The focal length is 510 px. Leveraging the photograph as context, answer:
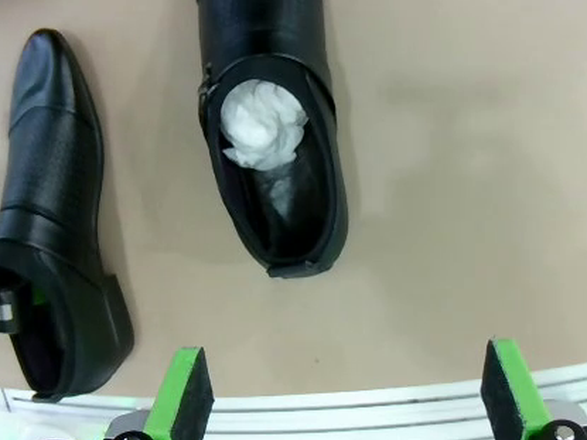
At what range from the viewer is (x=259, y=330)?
1.287 feet

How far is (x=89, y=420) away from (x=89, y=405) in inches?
1.07

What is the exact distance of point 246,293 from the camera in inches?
15.27

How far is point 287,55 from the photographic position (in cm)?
26.4

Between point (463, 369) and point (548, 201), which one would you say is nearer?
point (548, 201)

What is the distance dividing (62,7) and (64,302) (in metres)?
0.23

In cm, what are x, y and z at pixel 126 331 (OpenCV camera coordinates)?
(-13.2, 8.8, 38.5)

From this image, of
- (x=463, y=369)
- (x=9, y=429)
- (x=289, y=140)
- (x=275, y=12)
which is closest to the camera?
(x=275, y=12)

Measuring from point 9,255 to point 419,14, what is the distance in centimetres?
32.4

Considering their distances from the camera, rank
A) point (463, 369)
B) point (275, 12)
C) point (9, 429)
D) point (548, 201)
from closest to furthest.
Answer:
point (275, 12) < point (548, 201) < point (463, 369) < point (9, 429)

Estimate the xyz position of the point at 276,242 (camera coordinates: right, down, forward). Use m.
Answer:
(-0.010, 0.013, 0.293)

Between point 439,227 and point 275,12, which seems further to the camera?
point 439,227

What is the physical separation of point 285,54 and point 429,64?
12.2cm

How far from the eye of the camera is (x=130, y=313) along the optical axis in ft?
1.34

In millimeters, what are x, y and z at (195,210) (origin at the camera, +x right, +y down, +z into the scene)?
(-73, -7, 381)

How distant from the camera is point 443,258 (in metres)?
0.36

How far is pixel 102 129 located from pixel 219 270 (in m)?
0.14

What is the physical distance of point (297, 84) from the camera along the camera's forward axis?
0.26 metres

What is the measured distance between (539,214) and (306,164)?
178mm

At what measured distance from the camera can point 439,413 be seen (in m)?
0.52

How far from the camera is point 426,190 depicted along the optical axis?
35.2cm

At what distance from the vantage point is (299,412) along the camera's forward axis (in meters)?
0.55
